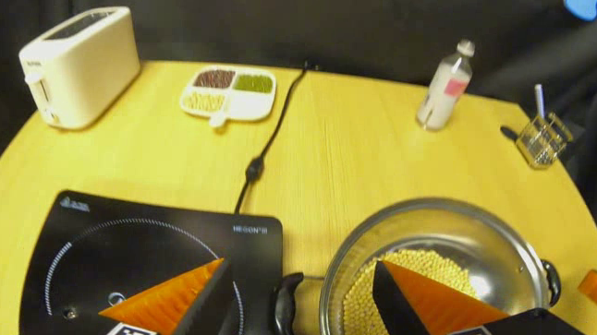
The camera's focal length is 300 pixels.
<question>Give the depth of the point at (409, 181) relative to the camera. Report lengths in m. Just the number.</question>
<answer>0.417</answer>
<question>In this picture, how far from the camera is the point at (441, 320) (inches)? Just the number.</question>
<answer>3.6</answer>
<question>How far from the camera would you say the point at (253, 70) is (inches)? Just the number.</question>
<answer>22.1</answer>
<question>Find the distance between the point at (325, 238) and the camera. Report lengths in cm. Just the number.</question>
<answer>33.6</answer>
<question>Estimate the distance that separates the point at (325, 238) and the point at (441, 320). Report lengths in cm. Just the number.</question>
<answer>24.7</answer>
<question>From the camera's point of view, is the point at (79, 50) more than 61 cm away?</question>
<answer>no</answer>
